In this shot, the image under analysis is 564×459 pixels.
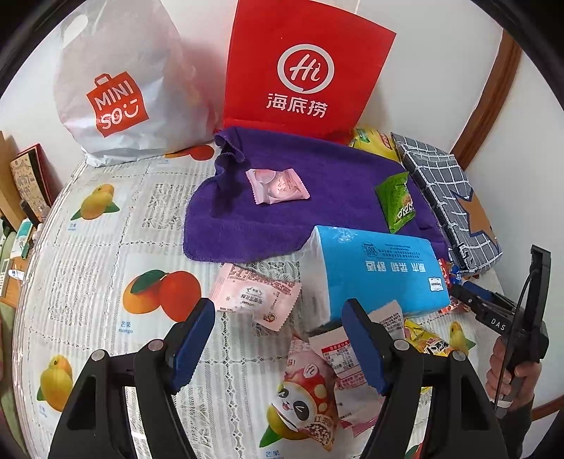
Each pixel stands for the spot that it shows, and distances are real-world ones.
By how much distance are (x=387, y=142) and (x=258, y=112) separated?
29.2 centimetres

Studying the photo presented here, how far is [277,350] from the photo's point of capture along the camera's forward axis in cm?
17.7

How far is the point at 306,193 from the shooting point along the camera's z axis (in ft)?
0.911

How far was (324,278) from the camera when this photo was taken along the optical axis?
16.5 centimetres

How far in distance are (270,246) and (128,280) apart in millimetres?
152

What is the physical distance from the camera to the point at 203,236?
0.659 ft

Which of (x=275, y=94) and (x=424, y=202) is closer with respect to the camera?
(x=275, y=94)

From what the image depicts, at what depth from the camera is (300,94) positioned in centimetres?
27.3

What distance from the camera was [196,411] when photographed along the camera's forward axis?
0.130 meters

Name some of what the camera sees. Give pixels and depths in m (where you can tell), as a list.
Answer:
- red paper bag (303,71): 0.240 m
- blue tissue pack (374,268): 0.173 m
- panda packet (307,406): 0.114 m
- pink packet (257,293): 0.184 m
- white MINISO bag (120,88)
- fruit-print tablecloth (88,265)

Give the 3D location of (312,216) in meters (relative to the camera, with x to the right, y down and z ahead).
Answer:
(0.043, -0.037, 0.272)

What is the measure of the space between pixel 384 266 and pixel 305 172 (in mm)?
206

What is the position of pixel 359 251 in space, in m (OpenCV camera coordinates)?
(0.071, 0.005, 0.180)

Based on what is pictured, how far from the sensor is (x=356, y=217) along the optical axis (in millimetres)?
289

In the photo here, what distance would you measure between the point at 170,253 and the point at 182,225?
0.129ft

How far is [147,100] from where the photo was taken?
0.656 feet

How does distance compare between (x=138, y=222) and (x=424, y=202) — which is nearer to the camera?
(x=138, y=222)

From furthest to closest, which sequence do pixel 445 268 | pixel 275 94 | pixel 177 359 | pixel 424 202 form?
pixel 424 202 > pixel 275 94 > pixel 445 268 > pixel 177 359
